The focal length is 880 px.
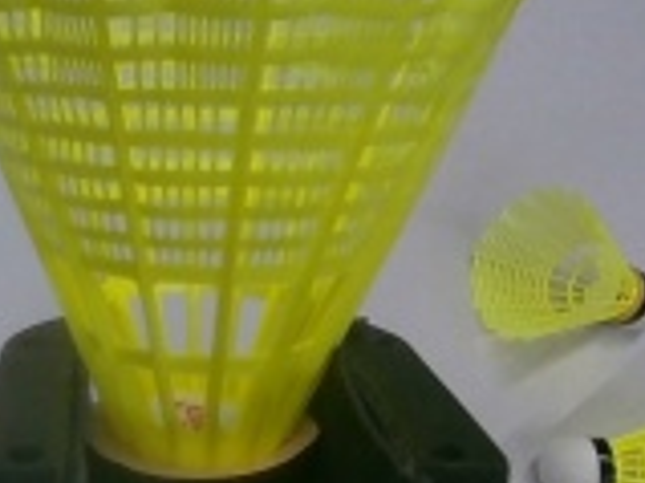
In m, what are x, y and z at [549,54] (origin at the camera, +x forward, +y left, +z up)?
(0.526, -0.116, 0.098)

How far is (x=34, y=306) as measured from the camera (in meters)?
0.327

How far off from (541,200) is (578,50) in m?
0.160

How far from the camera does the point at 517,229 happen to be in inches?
16.50

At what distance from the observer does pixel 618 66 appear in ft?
1.779

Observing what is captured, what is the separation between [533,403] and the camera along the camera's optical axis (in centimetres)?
40.0

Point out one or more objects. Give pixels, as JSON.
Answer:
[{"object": "yellow plastic shuttlecock", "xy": [229, 156]}]

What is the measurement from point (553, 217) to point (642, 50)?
0.632 ft

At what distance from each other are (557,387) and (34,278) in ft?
0.755

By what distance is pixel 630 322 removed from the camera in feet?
1.391

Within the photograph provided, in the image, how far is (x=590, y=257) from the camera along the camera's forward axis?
400 millimetres

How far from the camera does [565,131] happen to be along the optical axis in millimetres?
498

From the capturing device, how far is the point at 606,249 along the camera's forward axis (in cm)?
39.8

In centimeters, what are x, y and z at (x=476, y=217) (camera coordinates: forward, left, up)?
(44.4, -6.8, 1.0)
